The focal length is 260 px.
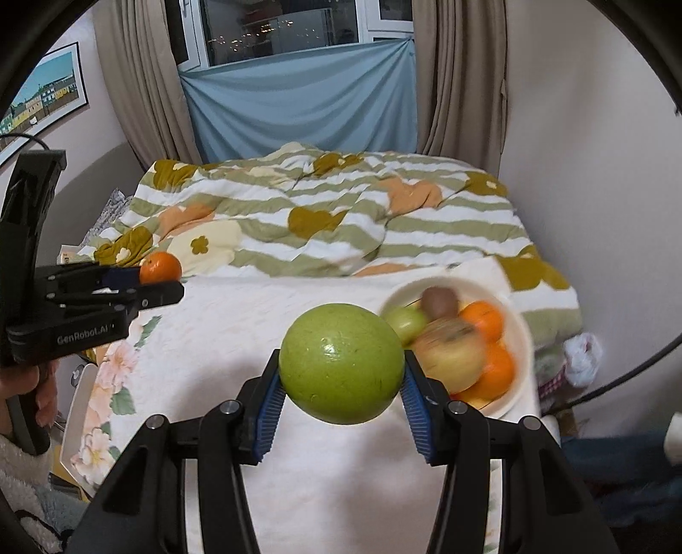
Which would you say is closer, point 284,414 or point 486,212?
point 284,414

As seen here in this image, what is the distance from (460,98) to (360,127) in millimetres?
585

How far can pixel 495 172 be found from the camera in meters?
1.093

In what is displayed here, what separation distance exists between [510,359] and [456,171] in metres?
0.974

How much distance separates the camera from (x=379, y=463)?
8.67 inches

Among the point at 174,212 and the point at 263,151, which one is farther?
the point at 263,151

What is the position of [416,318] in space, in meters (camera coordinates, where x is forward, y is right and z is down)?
(0.266, 0.077, 0.028)

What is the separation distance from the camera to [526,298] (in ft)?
1.471

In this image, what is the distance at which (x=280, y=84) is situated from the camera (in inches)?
41.72

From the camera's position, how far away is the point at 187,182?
86.9cm

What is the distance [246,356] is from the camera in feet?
1.026

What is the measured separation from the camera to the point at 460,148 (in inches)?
45.60

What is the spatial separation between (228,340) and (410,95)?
1.445m

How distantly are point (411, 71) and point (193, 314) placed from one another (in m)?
1.453

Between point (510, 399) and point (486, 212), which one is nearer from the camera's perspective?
point (510, 399)

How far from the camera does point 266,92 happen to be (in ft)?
3.583

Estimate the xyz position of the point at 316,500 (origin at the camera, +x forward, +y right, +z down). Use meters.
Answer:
(0.198, -0.025, 0.207)
